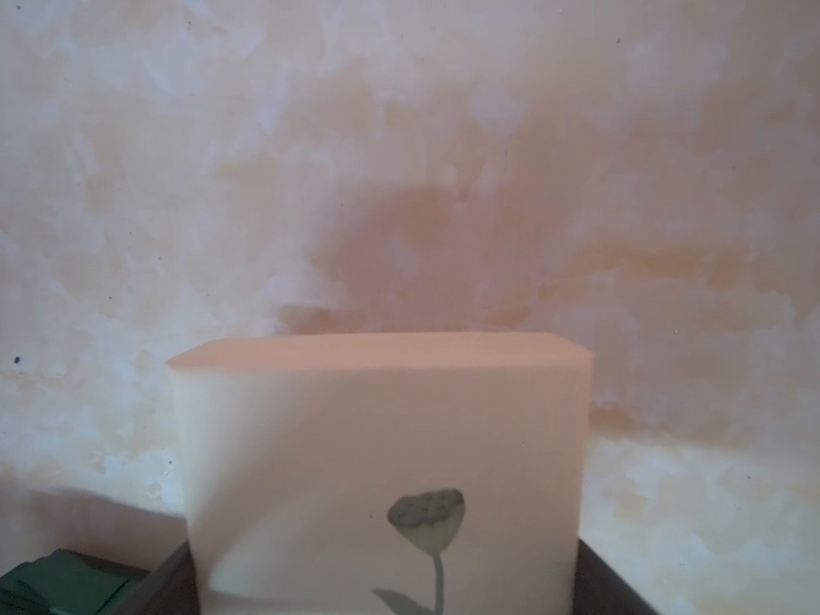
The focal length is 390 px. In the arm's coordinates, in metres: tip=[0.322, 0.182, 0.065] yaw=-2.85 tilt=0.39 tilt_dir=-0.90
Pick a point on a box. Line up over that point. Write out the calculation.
Box: pixel (38, 608)
Spot straight below the gripper: (380, 564)
Error right in the picture ~ -0.126 m
Error up in the picture ~ -0.045 m
Picture right, in the arm's axes = (cos(yaw), sin(yaw)) = (cos(-2.85), sin(-2.85)) = (-0.958, -0.287)
Picture up, in the arm's axes = (-sin(yaw), cos(yaw)) = (0.287, -0.958)
Move = error right * picture right + error up * picture up = -0.126 * (-0.958, -0.287) + (-0.045) * (0.287, -0.958) = (0.108, 0.079) m
Target = tip + move = (0.322, 0.182) + (0.108, 0.079) = (0.430, 0.261) m
Distance to move = sqrt(0.108**2 + 0.079**2) = 0.134 m
Lined up before the move (within 0.02 m)? 0.134 >= 0.02, so no
